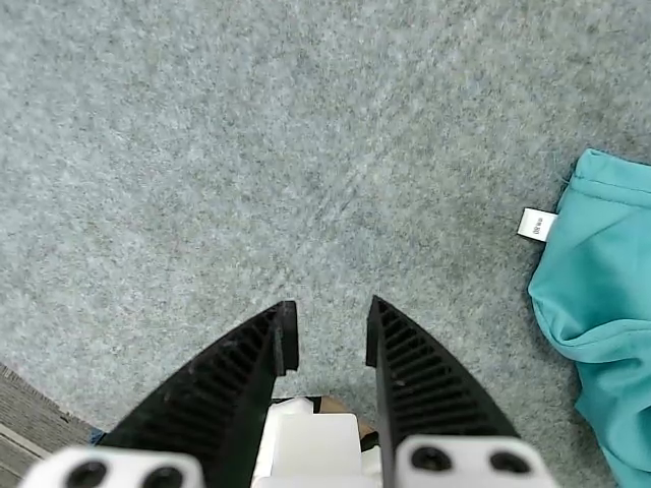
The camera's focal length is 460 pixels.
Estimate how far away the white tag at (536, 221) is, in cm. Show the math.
Real size ~ 1.4 cm
Endpoints: (532, 238), (540, 211)
Size in pixels = sqrt((540 - 532)**2 + (238 - 211)**2) = 28 px
Distance = focal length * real size / size in pixels = 460 * 1.4 / 28 = 23.0 cm
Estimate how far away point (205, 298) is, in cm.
24.9
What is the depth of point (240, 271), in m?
0.245
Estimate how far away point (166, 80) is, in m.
0.220
